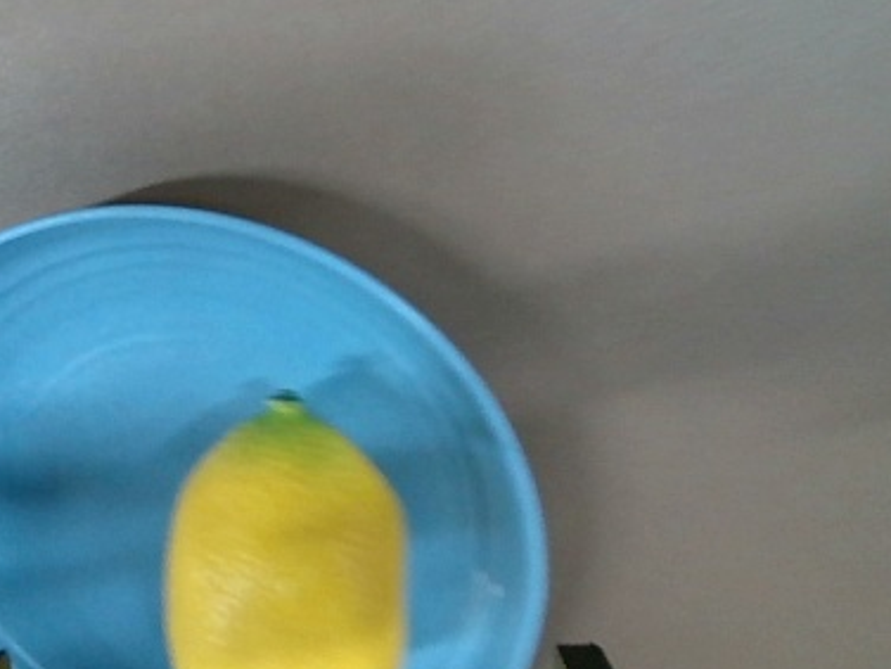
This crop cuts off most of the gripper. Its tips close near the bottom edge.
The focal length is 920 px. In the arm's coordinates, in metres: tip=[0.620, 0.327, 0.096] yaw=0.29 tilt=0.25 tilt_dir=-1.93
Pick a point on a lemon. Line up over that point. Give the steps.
Lemon: pixel (285, 620)
Where the gripper would land: (333, 507)
Offset right in the image ≈ -0.009 m
Offset up in the image ≈ -0.020 m
Image right, in the arm's axes = (cos(yaw), sin(yaw)) = (cos(0.29), sin(0.29)) = (0.958, 0.286)
Image up, in the arm's axes = (-sin(yaw), cos(yaw)) = (-0.286, 0.958)
Move = offset right * image right + offset up * image up = -0.009 * (0.958, 0.286) + (-0.020) * (-0.286, 0.958) = (-0.003, -0.022) m
New position = tip + move = (0.620, 0.327) + (-0.003, -0.022) = (0.617, 0.305) m
Length of the move = sqrt((-0.003)^2 + (-0.022)^2) = 0.022 m
Already lined up (within 0.02 m)? 0.022 >= 0.02, so no
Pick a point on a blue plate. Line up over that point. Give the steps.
Blue plate: pixel (27, 411)
Where the gripper would land: (333, 507)
Offset right in the image ≈ -0.100 m
Offset up in the image ≈ 0.001 m
Image right, in the arm's axes = (cos(yaw), sin(yaw)) = (cos(0.29), sin(0.29)) = (0.958, 0.286)
Image up, in the arm's axes = (-sin(yaw), cos(yaw)) = (-0.286, 0.958)
Move = offset right * image right + offset up * image up = -0.100 * (0.958, 0.286) + 0.001 * (-0.286, 0.958) = (-0.096, -0.028) m
New position = tip + move = (0.620, 0.327) + (-0.096, -0.028) = (0.524, 0.299) m
Length of the move = sqrt((-0.096)^2 + (-0.028)^2) = 0.100 m
Already lined up (within 0.02 m)? 0.100 >= 0.02, so no
